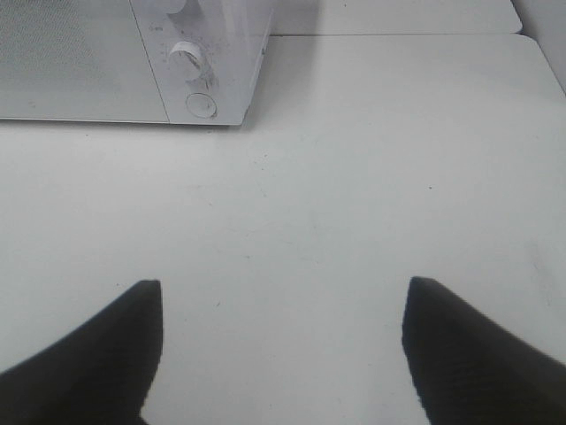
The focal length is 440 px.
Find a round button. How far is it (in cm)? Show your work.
Position in the image: (201, 105)
Edges: (187, 105), (216, 105)
Size in the image = 216 - 187 = 29 px
True size ≈ 3.5 cm
Depth = focal length × true size / size in the image = 440 × 3.5 / 29 = 53.1 cm
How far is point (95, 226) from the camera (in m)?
0.465
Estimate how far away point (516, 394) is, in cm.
7.0
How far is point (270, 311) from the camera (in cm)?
38.5
